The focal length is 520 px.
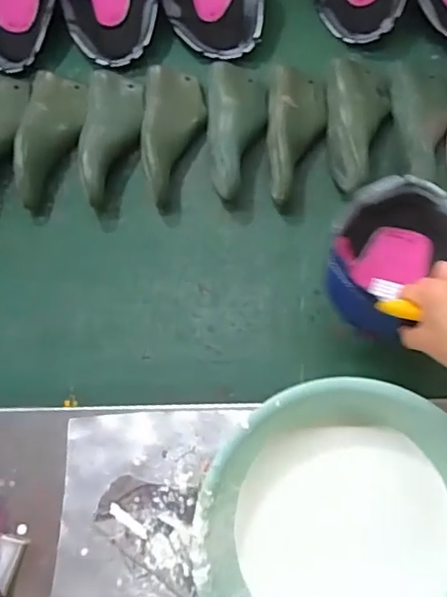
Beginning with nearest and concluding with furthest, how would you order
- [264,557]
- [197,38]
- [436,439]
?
[436,439], [264,557], [197,38]

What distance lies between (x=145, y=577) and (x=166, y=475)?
0.372 feet

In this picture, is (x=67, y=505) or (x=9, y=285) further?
(x=9, y=285)

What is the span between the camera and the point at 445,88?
0.740m

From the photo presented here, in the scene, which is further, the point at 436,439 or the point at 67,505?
the point at 67,505

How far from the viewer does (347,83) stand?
73.2cm

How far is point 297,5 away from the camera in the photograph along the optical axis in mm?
820

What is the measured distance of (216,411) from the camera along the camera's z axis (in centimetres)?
66.6

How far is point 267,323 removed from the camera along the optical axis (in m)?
0.714

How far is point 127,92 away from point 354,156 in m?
0.343

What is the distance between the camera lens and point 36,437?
688mm

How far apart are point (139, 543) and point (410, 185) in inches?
20.98

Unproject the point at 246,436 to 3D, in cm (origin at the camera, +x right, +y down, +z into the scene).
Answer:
(2.5, 14.4, 55.8)

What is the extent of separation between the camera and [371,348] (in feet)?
2.214

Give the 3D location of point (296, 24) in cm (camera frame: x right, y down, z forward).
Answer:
(11.9, -44.2, 81.9)

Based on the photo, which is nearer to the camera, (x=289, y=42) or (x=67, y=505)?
(x=67, y=505)

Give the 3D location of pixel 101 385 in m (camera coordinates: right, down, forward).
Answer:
(-0.161, 0.116, 0.719)

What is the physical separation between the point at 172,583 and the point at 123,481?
12.8 cm

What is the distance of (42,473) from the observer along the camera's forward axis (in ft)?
2.219

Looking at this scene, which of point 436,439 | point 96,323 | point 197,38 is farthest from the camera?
point 197,38

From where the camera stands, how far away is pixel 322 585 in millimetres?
595

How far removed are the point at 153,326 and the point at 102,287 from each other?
3.62 inches

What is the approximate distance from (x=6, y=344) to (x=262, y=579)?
0.482m
